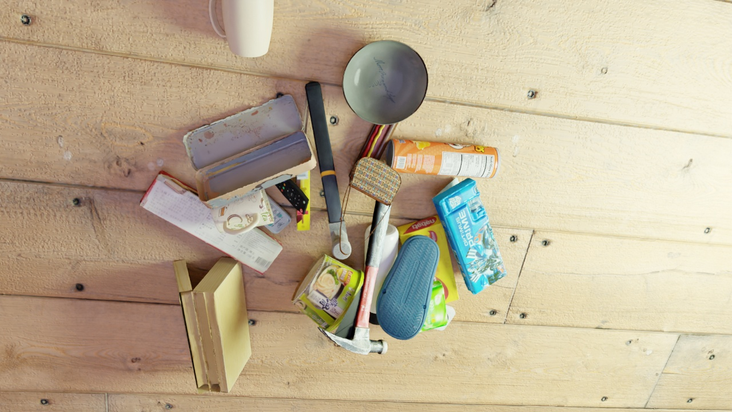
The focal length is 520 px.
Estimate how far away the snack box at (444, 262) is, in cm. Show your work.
Edges: (422, 218), (447, 303)
Real size across the line of sight ≈ 18.7 cm
Apparent size = √((447 − 422)² + (303 − 218)²) = 89 px
Depth = focal length × real size / apparent size = 520 × 18.7 / 89 = 109.3 cm
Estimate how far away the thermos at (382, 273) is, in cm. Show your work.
Edges: (370, 226), (370, 312)
Real size across the line of sight ≈ 18.0 cm
Apparent size = 312 − 226 = 86 px
Depth = focal length × real size / apparent size = 520 × 18.0 / 86 = 108.8 cm
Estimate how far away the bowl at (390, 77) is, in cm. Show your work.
Edges: (342, 82), (428, 82)
Real size across the line of sight ≈ 15.3 cm
Apparent size = 428 − 342 = 86 px
Depth = focal length × real size / apparent size = 520 × 15.3 / 86 = 92.5 cm
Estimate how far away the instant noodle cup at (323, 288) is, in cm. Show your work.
Edges: (352, 268), (318, 327)
Real size across the line of sight ≈ 13.7 cm
Apparent size = √((352 − 318)² + (327 − 268)²) = 68 px
Depth = focal length × real size / apparent size = 520 × 13.7 / 68 = 104.8 cm
